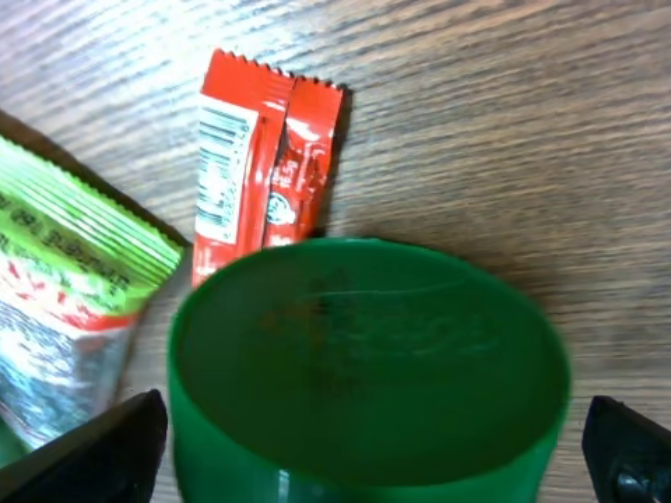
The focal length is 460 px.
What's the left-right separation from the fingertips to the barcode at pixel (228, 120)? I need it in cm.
Roughly 3.4 cm left.
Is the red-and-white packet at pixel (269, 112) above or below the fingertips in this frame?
The red-and-white packet at pixel (269, 112) appears above the fingertips in the frame.
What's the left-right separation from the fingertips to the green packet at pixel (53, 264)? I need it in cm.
Roughly 8.9 cm left.
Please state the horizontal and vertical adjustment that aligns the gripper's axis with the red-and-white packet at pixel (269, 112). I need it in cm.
You'd move 2.4 cm left and 5.7 cm up.
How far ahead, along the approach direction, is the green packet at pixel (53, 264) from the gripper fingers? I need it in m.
0.039 m in the pointing direction.
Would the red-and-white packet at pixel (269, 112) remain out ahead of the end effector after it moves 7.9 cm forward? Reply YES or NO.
NO
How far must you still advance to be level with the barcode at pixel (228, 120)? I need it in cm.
Close to 3.5 cm.
